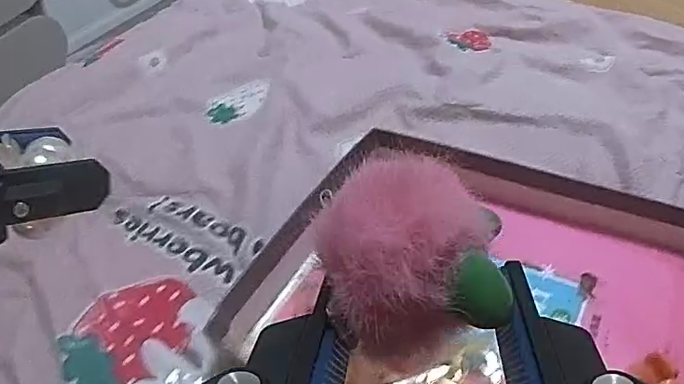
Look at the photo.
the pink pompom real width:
3.4 centimeters
